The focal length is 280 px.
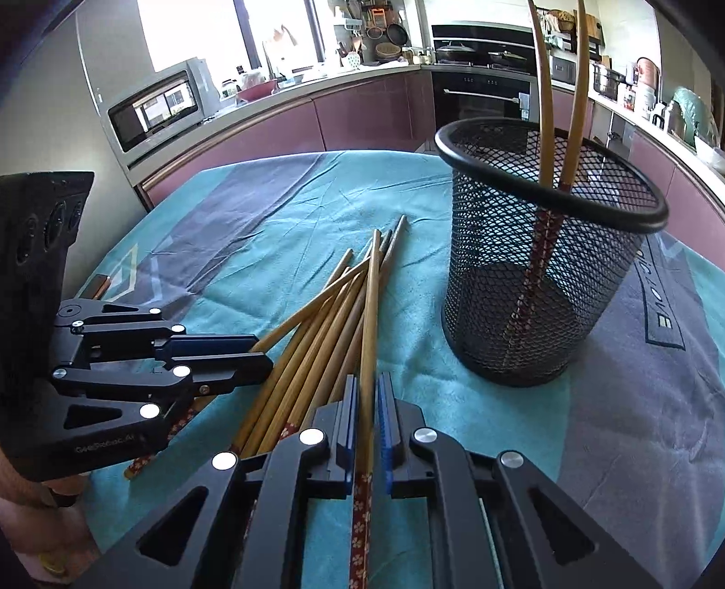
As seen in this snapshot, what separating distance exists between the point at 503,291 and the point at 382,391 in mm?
57

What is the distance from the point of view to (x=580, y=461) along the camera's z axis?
8.0 centimetres

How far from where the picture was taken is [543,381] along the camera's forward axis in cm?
11.1

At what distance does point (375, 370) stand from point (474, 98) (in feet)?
7.53

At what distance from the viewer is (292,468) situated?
0.06 meters

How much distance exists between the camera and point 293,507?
0.05 meters

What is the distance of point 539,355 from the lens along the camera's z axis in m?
0.10

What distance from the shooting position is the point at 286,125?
832 millimetres

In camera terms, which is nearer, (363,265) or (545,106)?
(545,106)

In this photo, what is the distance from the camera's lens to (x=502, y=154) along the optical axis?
4.14 inches

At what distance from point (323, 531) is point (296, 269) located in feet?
0.54

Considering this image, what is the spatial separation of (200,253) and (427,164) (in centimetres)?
24.0

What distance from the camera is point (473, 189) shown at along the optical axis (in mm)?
74

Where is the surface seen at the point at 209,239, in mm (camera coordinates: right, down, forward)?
(-157, -59, 255)

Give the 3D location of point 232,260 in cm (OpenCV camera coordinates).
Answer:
(-10.9, -3.0, 21.8)

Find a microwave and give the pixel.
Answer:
[157, 107]

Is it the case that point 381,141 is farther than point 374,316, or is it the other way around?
point 381,141

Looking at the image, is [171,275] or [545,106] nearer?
[545,106]
